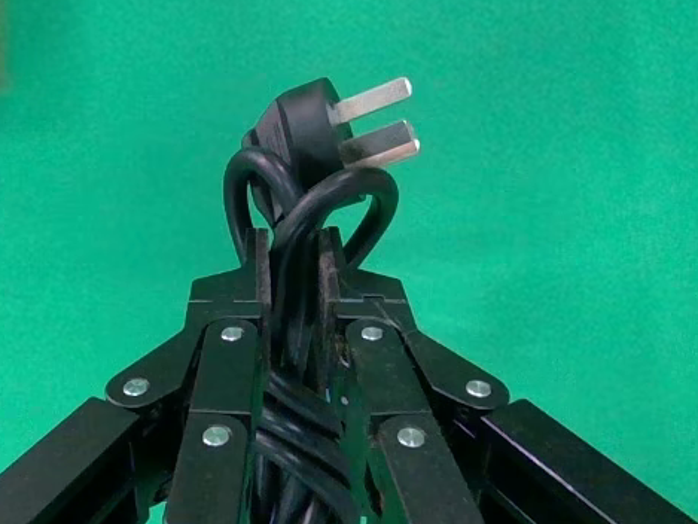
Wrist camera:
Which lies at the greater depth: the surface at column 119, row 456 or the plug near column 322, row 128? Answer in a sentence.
When the surface at column 119, row 456 and the plug near column 322, row 128 are compared by camera distance, the farther is the plug near column 322, row 128.
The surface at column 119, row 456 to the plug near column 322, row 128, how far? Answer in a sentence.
The segment joining the surface at column 119, row 456 and the plug near column 322, row 128 has a length of 95 millimeters.
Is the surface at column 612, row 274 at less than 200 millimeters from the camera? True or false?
False
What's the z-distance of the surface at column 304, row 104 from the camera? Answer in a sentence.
The surface at column 304, row 104 sits 161 millimeters from the camera.
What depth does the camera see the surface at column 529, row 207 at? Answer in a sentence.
From the lens, the surface at column 529, row 207 is about 303 millimeters away.
